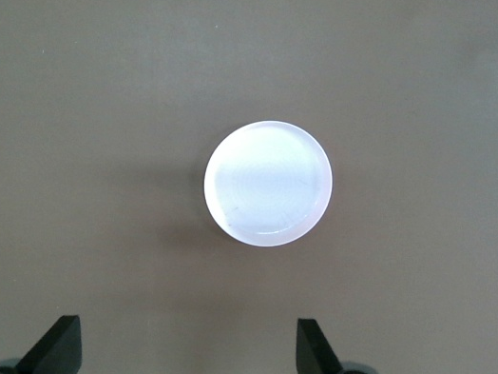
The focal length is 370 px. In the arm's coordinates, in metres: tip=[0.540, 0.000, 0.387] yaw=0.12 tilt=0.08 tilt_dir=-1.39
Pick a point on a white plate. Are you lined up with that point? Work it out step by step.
White plate: pixel (267, 184)
Where the gripper would land: (204, 183)
Gap right in the image ≈ 0.093 m
Gap up in the image ≈ -0.005 m
Image right, in the arm's axes = (cos(yaw), sin(yaw)) = (cos(0.12), sin(0.12)) = (0.993, 0.120)
Image up, in the arm's axes = (-sin(yaw), cos(yaw)) = (-0.120, 0.993)
Move = gap right × image right + gap up × image up = 0.093 × (0.993, 0.120) + (-0.005) × (-0.120, 0.993) = (0.093, 0.006) m
New position = tip + move = (0.540, 0.000) + (0.093, 0.006) = (0.633, 0.006) m
Length of the move = √(0.093² + 0.006²) = 0.093 m
Lined up (within 0.02 m)? 0.093 ≥ 0.02, so no
